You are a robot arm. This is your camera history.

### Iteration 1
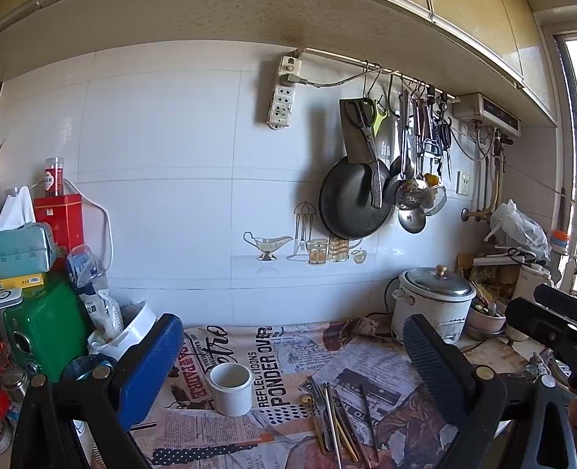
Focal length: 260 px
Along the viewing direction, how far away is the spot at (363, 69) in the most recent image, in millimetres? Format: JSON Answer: {"estimate_mm": 625}

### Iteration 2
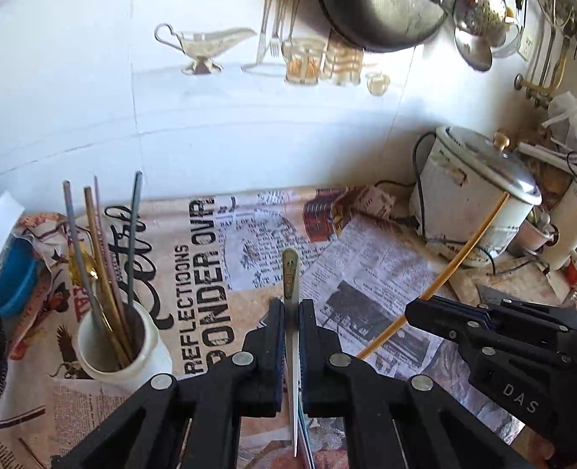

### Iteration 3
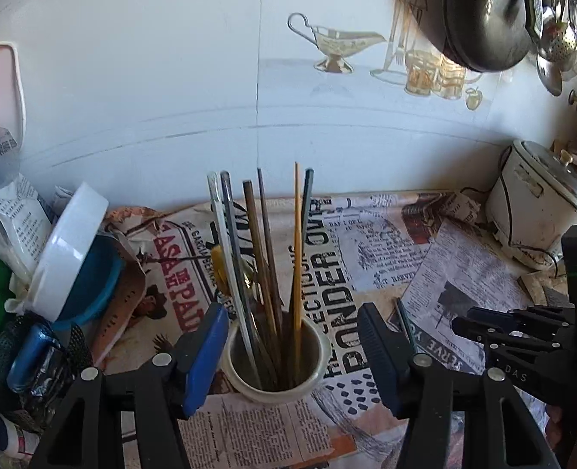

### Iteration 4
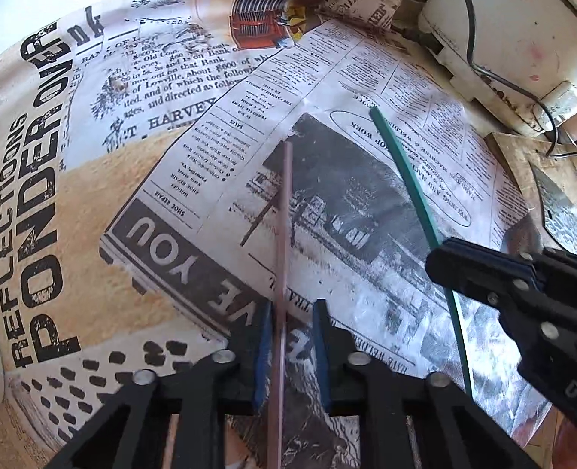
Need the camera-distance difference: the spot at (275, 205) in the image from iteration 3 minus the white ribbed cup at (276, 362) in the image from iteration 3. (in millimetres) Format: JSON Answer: {"estimate_mm": 153}

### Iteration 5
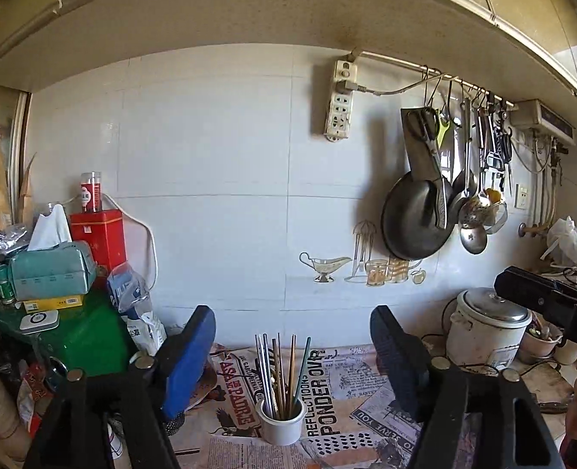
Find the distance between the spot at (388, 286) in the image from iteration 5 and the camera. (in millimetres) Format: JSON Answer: {"estimate_mm": 680}
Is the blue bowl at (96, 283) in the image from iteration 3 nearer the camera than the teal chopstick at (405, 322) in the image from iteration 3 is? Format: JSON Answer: {"estimate": true}
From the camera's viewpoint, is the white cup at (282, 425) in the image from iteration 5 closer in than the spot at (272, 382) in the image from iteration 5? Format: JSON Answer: {"estimate": true}
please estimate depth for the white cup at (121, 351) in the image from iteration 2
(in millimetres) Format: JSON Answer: {"estimate_mm": 218}
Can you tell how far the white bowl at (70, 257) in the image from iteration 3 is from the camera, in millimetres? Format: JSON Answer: {"estimate_mm": 199}
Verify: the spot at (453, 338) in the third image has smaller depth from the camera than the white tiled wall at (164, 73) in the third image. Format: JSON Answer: {"estimate": false}
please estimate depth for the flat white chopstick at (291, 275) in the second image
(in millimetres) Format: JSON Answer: {"estimate_mm": 119}
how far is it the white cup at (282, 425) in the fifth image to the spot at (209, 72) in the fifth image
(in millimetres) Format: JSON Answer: {"estimate_mm": 771}
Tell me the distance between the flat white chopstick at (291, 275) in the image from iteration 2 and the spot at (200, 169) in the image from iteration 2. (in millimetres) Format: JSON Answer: {"estimate_mm": 334}
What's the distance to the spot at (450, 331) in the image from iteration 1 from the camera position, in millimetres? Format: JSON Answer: {"estimate_mm": 615}
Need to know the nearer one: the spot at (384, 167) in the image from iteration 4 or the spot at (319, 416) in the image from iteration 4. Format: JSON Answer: {"estimate": "spot at (319, 416) in the image from iteration 4"}
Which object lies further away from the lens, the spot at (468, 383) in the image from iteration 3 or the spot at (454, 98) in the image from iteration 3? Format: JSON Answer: {"estimate": "spot at (454, 98) in the image from iteration 3"}
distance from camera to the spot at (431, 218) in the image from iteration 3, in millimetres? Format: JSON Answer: {"estimate_mm": 488}
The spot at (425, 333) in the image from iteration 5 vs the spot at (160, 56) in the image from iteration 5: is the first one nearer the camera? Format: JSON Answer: {"estimate": false}
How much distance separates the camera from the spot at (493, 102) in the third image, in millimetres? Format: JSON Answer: {"estimate_mm": 351}
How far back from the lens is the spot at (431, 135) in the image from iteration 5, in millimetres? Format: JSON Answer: {"estimate_mm": 511}
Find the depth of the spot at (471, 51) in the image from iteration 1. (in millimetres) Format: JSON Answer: {"estimate_mm": 404}
